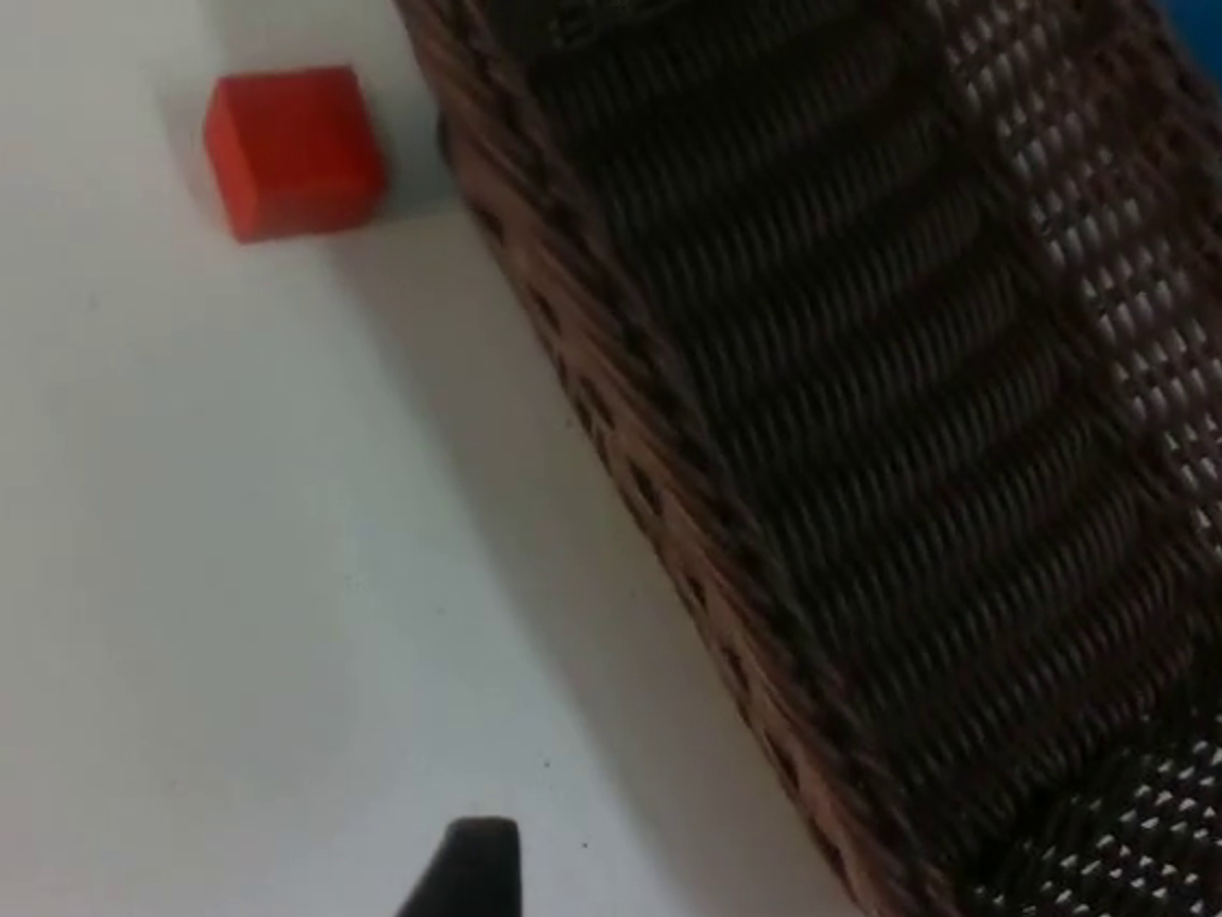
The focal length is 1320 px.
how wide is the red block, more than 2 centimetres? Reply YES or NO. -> YES
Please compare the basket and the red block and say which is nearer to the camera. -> The red block
